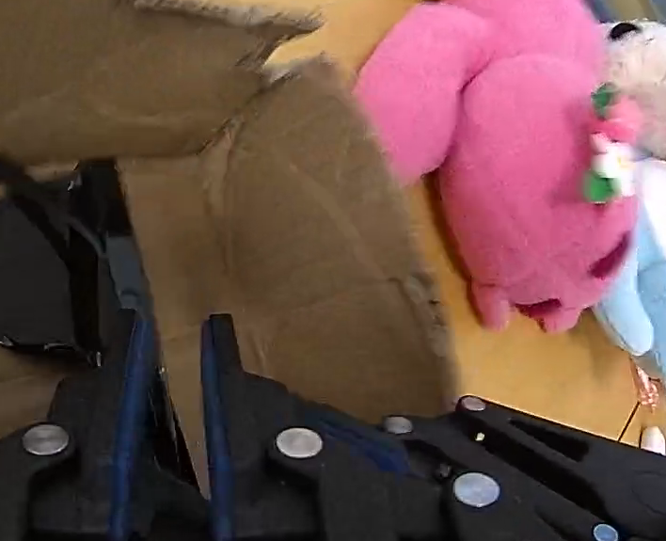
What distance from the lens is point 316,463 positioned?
0.080m

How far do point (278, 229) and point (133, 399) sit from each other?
122 millimetres

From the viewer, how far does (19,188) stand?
0.517 ft

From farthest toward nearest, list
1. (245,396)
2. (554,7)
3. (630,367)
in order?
(630,367) → (554,7) → (245,396)

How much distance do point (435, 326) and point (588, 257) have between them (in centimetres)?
14.8

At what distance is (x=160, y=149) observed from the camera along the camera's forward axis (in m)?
0.196

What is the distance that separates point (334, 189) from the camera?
190 millimetres

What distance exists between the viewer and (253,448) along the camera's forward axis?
0.283 feet

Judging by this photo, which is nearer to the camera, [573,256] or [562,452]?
[562,452]

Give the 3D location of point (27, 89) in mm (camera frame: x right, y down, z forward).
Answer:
(-78, -46, 130)

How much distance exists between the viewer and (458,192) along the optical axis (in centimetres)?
30.5

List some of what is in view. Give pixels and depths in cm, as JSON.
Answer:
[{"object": "pink plush", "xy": [508, 124], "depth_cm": 28.0}]

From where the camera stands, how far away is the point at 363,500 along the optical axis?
0.073 meters

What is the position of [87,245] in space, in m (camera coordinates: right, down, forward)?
(-0.072, -0.007, 0.161)

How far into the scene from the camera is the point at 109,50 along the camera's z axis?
5.25 inches

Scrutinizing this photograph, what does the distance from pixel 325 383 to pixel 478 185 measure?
144mm

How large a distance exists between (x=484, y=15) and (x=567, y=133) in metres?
0.109

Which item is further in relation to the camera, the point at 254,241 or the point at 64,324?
the point at 254,241
